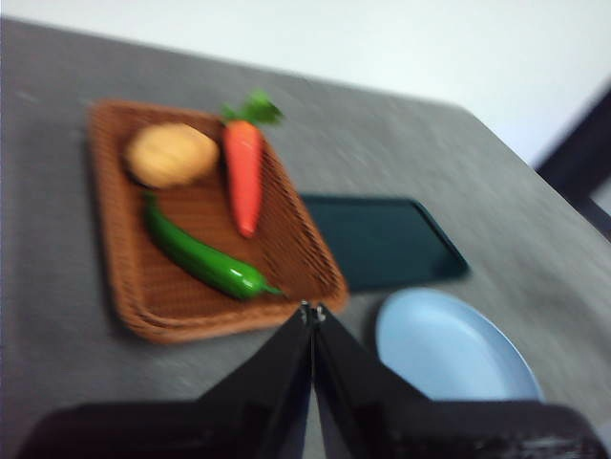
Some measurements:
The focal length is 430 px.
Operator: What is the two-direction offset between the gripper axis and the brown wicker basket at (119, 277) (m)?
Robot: left: 0.137, down: 0.068
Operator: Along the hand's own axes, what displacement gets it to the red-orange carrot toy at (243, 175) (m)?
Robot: left: 0.075, down: 0.039, forward: 0.352
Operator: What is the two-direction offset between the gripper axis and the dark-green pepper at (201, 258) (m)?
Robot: left: 0.098, down: 0.086
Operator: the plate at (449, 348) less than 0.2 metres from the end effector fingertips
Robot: no
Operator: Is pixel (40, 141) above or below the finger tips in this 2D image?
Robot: above
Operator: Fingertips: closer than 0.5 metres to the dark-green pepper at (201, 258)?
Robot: yes
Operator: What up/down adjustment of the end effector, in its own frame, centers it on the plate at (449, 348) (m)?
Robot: down: 0.227
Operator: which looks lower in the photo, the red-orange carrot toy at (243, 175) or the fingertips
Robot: the fingertips
